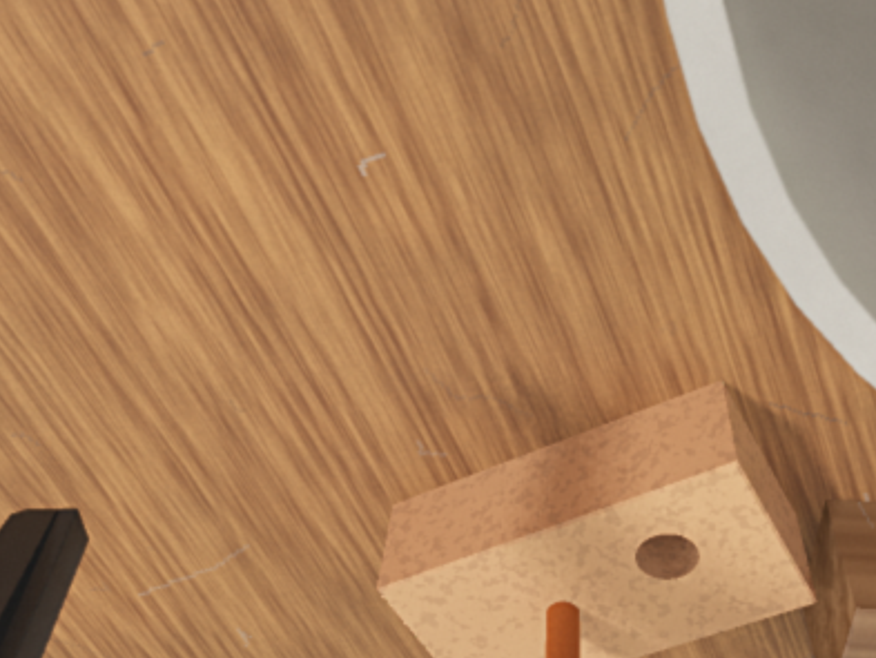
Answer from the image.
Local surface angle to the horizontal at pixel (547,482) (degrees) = 90 degrees
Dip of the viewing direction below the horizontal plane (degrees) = 54 degrees
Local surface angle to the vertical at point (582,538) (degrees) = 90 degrees
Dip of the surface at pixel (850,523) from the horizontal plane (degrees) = 90 degrees
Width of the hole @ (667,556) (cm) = 1.0 cm
